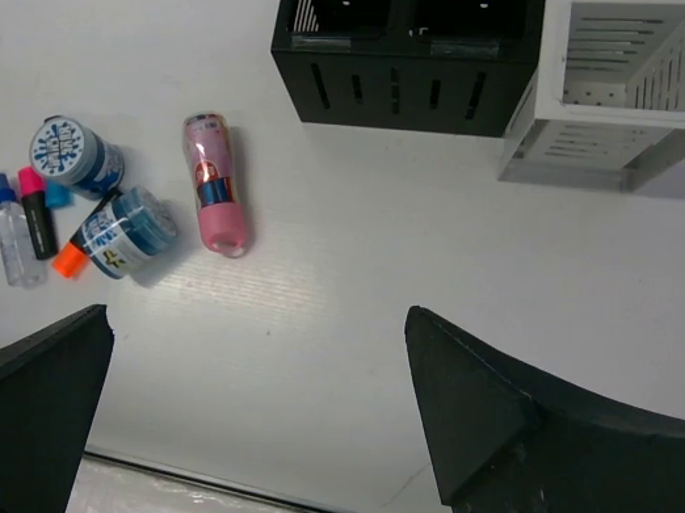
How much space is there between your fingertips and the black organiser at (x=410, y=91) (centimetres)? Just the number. 32.0
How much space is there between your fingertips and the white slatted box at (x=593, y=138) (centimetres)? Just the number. 31.8
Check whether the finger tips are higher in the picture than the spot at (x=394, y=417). yes
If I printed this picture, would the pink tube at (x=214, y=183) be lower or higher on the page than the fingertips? higher
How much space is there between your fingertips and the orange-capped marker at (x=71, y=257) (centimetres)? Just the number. 43.2
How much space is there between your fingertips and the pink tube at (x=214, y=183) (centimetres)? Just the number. 34.7
